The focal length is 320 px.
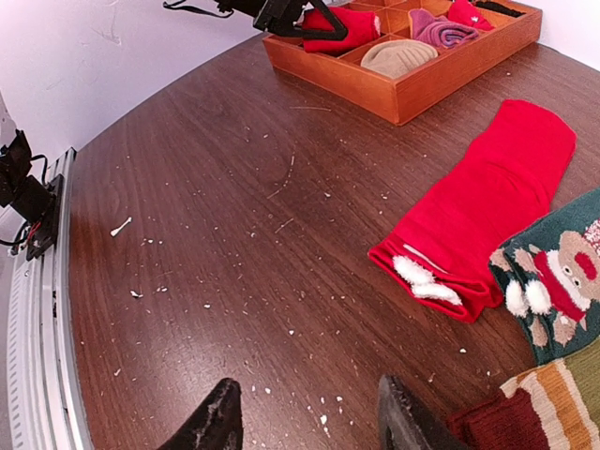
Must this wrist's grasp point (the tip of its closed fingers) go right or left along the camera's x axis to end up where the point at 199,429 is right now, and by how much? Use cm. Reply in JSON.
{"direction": "left", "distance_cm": 2.6}

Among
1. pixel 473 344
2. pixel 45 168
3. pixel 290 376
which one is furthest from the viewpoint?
pixel 45 168

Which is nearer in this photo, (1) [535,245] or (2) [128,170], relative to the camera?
(1) [535,245]

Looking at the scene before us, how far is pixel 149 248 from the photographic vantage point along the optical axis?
287 millimetres

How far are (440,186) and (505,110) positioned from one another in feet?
0.414

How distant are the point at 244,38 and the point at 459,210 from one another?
0.616 meters

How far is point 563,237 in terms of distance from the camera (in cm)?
16.4

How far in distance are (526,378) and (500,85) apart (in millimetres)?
305

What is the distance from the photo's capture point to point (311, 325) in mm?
199

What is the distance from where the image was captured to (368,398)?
0.161 meters

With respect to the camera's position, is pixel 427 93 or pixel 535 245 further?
pixel 427 93

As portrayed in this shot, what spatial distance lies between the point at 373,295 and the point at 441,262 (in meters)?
0.048

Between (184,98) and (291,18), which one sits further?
(184,98)

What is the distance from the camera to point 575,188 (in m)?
0.192

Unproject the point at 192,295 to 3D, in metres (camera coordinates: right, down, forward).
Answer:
(-0.089, 0.058, 0.239)

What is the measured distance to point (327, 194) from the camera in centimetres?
26.2

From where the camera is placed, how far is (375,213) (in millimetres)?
237

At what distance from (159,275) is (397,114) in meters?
0.263

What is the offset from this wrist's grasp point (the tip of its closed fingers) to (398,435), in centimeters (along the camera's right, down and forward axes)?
(2.4, 0.3, -2.1)

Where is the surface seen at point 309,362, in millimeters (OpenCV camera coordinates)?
(3, 86, 184)

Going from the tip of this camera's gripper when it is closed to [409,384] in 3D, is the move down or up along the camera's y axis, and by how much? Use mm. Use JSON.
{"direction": "down", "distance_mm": 38}

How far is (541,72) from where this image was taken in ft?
0.943

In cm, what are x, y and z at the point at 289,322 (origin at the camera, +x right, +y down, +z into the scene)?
(-1.0, 6.6, 20.5)

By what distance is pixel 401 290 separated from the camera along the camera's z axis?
19.5 centimetres

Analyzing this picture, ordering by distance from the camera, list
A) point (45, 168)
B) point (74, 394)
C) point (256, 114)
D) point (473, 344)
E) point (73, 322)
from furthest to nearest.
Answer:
point (45, 168) → point (256, 114) → point (73, 322) → point (74, 394) → point (473, 344)

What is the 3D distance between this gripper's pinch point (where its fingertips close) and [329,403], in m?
0.090

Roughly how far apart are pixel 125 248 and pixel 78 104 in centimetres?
44.6
